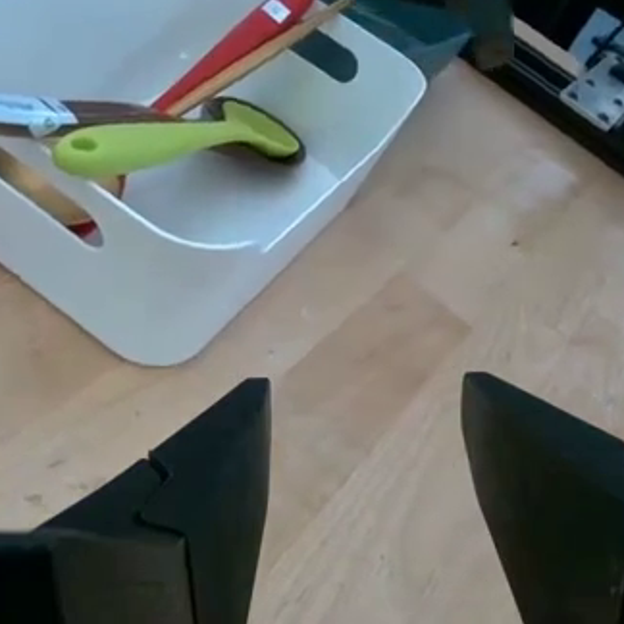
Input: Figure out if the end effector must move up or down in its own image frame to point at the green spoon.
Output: Up
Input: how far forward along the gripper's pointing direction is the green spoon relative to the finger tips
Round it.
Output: Roughly 10 cm
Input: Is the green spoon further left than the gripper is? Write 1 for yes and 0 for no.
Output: 1
